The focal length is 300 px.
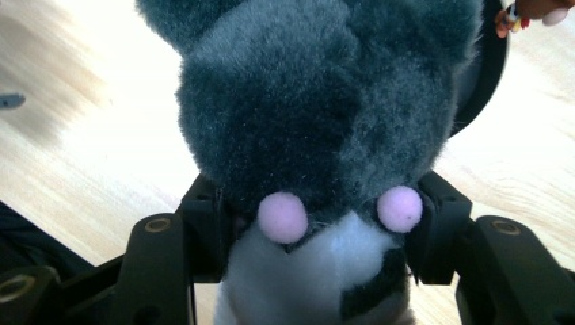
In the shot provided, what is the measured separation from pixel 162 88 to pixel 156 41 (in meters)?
0.040

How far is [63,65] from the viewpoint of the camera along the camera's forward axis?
0.842 feet

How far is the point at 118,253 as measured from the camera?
0.274 m

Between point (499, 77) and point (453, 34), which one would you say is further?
point (499, 77)

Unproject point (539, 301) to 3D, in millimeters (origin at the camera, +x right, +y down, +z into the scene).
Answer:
(43, 24, 50)

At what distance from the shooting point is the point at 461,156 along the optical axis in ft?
0.817

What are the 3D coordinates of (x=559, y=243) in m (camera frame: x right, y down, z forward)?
(0.235, 0.070, 0.253)

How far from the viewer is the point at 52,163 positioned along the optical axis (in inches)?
10.52

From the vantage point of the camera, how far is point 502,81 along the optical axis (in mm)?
241

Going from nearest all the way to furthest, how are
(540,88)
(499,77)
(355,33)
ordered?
(355,33), (499,77), (540,88)

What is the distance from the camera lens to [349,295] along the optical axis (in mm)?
71

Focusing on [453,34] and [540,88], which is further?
[540,88]

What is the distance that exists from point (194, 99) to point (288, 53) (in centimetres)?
2.4

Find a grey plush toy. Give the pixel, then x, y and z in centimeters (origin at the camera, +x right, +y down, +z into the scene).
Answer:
(319,114), at (0.7, -1.1, 6.5)

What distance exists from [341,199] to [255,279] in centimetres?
3.0

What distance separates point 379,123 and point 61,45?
11.89 inches

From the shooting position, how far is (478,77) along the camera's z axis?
0.235m

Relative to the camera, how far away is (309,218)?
7.2cm
